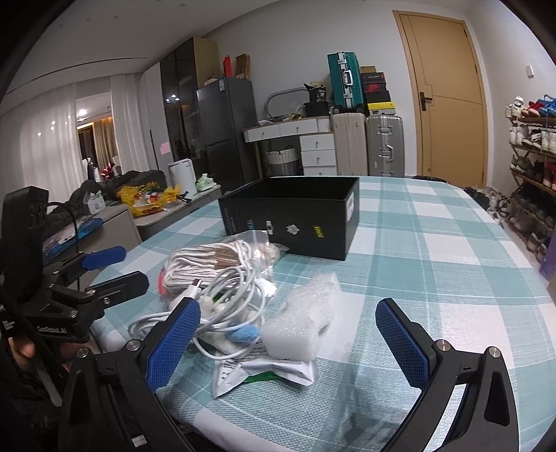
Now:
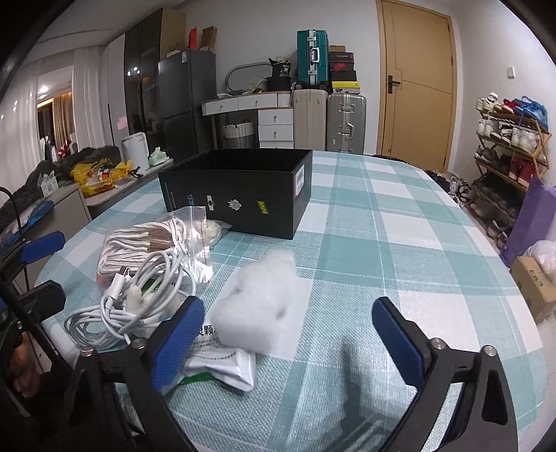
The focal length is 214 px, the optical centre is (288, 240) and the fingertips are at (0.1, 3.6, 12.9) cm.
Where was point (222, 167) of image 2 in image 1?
[276, 194]
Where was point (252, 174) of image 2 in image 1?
[310, 202]
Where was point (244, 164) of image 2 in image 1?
[297, 192]
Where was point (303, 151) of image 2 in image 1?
[351, 179]
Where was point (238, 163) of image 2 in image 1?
[291, 191]
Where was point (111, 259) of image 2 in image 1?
[178, 274]
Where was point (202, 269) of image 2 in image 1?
[265, 285]
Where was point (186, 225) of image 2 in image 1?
[250, 246]
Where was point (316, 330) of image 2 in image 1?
[367, 337]
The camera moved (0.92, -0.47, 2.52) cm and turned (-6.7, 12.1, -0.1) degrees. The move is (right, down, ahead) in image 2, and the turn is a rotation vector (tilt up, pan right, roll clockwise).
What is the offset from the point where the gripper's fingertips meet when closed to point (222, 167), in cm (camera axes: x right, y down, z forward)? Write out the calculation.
Match in image 1: (276, 194)
Lens distortion: small
With the camera's turn undone = (276, 194) rotated by (6.7, -12.1, 0.1) degrees = (228, 165)
Parallax in x = 228 − 222 = 6 px, too small to triangulate
Depth ≈ 31.9 cm
Right of the camera ≈ -10.6 cm
Down from the camera ≈ -11.9 cm
From the fingertips = (right, down, depth) − fingertips = (-10.6, -11.9, 31.9) − (0.1, 3.6, 12.9) = (-10.7, -15.5, 19.0) cm
Between the fingers? no
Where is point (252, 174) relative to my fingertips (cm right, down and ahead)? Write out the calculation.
Match in image 1: (310, 202)
Lens distortion: too large to triangulate
Depth ≈ 19.5 cm
Right of the camera ≈ -3.4 cm
Down from the camera ≈ -6.3 cm
From the fingertips = (right, down, depth) − fingertips = (-3.4, -6.3, 19.5) − (0.1, 3.6, 12.9) = (-3.5, -9.9, 6.6) cm
Between the fingers? no
